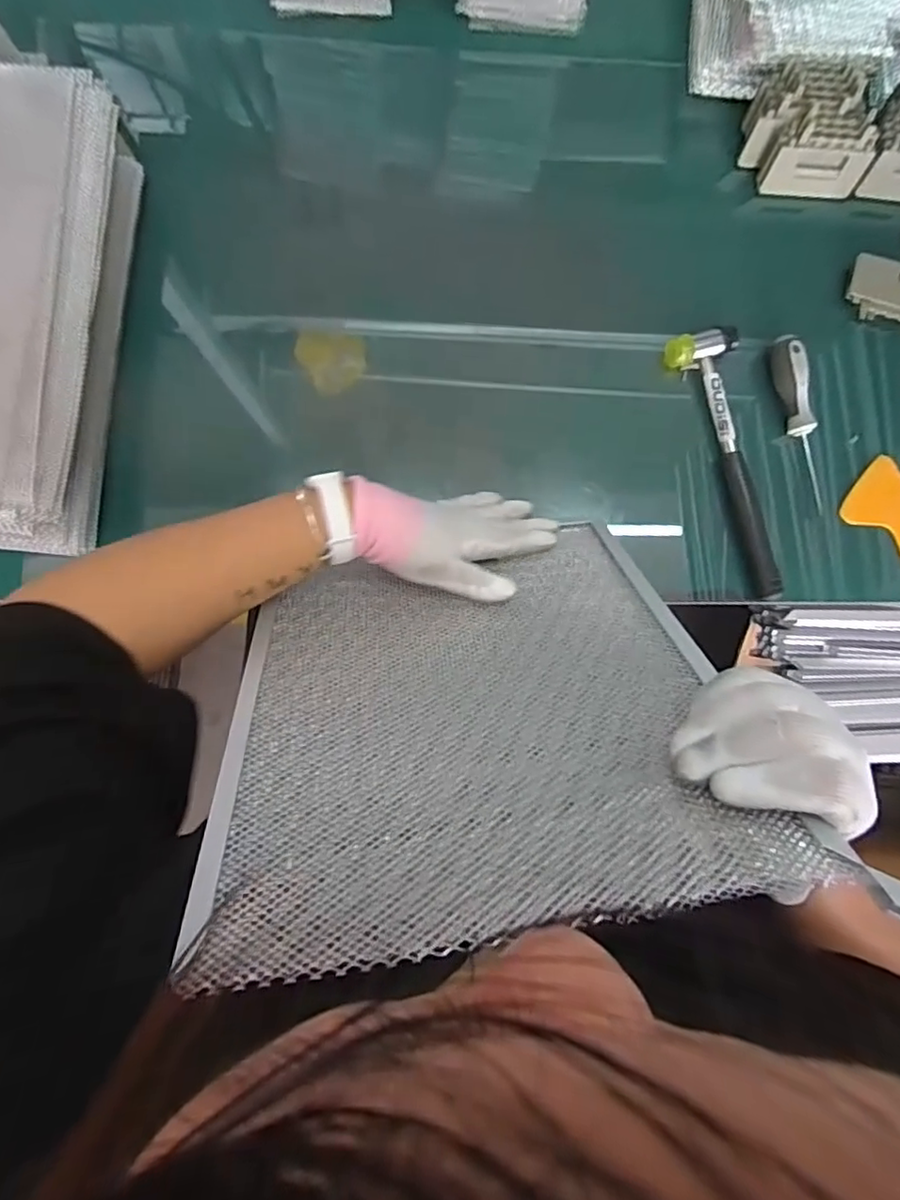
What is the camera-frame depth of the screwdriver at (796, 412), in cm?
52.4
